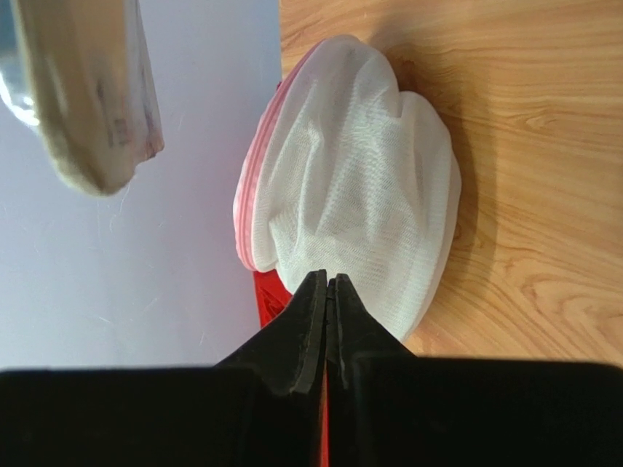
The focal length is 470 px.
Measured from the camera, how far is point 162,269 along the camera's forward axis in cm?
61.1

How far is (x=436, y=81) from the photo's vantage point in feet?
0.81

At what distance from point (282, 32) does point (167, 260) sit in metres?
0.31

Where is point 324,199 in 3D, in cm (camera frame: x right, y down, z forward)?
(0.7, -1.6, 22.8)

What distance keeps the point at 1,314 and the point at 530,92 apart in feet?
2.01

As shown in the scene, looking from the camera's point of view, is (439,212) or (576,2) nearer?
(576,2)

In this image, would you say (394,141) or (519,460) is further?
(394,141)

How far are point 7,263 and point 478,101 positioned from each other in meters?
0.55

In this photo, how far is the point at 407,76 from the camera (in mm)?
274

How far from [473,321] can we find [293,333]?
0.561ft

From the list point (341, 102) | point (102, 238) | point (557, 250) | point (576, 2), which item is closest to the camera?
point (576, 2)

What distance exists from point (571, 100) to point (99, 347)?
612mm

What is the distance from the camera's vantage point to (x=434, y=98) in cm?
24.8

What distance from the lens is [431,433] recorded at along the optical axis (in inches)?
1.22

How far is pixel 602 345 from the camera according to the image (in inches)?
6.57

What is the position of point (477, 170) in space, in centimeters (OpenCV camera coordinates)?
(8.0, -3.0, 22.2)

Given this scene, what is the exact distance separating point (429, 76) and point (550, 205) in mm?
105

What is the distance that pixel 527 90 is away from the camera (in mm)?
186

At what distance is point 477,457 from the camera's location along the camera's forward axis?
3.0 cm

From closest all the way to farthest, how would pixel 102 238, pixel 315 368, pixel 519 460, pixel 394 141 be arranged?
pixel 519 460 → pixel 315 368 → pixel 394 141 → pixel 102 238

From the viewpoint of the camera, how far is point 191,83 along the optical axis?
554mm

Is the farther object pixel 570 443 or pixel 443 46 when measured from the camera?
pixel 443 46

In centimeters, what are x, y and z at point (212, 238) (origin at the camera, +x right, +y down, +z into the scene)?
(-12.8, 0.6, 62.0)
